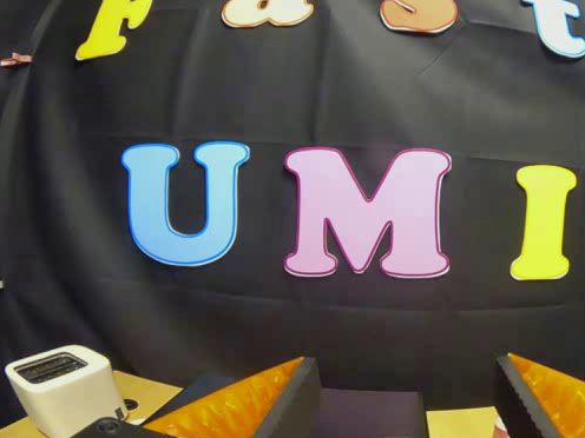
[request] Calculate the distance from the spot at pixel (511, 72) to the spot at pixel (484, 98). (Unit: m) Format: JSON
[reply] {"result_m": 0.115}
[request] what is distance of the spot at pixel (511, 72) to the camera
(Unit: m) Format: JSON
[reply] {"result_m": 0.740}
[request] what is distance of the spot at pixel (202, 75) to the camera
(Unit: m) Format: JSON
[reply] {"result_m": 0.861}
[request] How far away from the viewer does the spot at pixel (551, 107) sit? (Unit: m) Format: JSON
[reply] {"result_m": 0.727}
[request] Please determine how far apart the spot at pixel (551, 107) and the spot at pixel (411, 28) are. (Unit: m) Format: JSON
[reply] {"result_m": 0.407}
